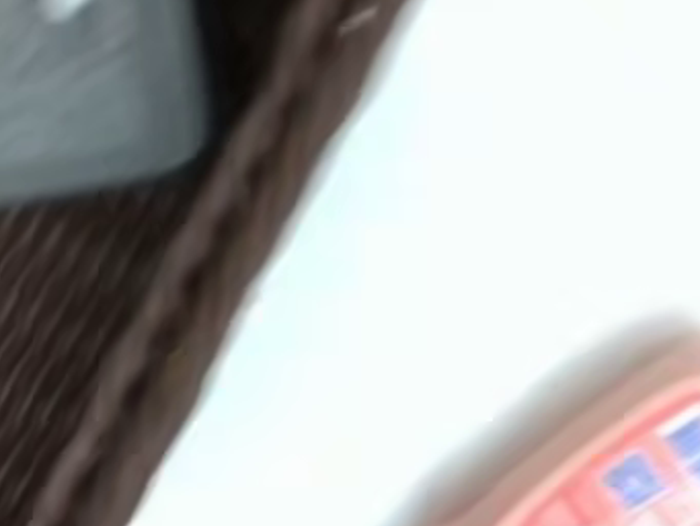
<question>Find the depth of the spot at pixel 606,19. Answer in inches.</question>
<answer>11.0in.</answer>
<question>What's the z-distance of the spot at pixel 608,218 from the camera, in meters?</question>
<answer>0.288m.</answer>
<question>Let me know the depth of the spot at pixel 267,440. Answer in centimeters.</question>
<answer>31.6cm.</answer>
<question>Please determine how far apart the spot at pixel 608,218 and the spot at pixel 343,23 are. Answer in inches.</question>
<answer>4.1in.</answer>
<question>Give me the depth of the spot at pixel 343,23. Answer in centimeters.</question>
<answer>20.9cm.</answer>
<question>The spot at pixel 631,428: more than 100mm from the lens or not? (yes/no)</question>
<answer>Yes.</answer>
